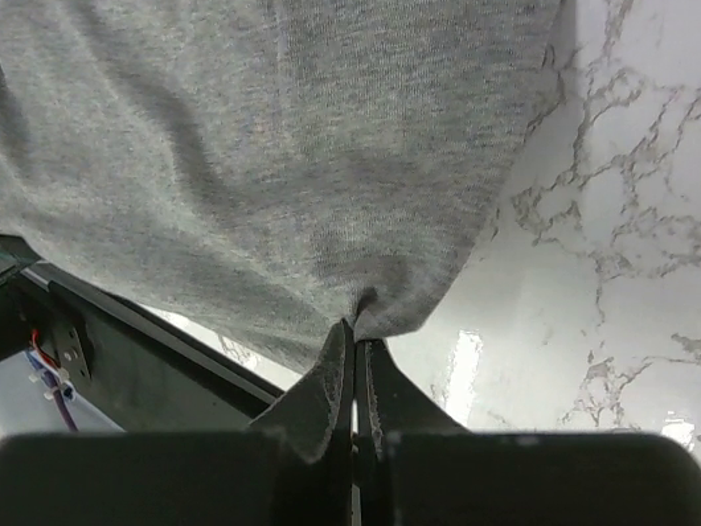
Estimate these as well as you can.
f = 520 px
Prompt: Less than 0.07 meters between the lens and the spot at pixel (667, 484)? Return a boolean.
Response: true

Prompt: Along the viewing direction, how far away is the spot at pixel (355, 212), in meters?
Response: approx. 0.152 meters

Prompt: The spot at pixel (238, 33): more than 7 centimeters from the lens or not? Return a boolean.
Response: true

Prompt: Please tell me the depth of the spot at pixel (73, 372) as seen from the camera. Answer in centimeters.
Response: approx. 44.7 centimeters

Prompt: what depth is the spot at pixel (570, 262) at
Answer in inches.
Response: approx. 6.0 inches

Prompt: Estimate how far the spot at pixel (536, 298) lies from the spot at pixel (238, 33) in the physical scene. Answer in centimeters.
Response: approx. 12.8 centimeters

